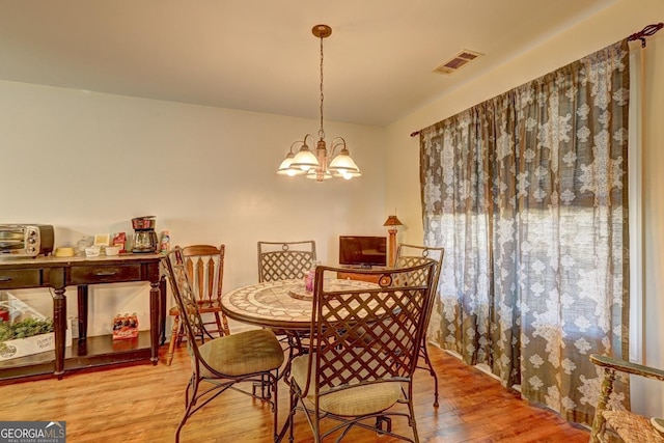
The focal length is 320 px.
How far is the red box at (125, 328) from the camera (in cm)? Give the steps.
Edges: (125, 313), (125, 339)
Real size ≈ 25.1 cm
Apparent size = 339 - 313 = 26 px
Depth = focal length · real size / apparent size = 320 · 25.1 / 26 = 308.9 cm
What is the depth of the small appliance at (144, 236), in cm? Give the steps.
Edges: (144, 216), (144, 253)
Real size ≈ 35.1 cm
Apparent size = 253 - 216 = 37 px
Depth = focal length · real size / apparent size = 320 · 35.1 / 37 = 303.6 cm
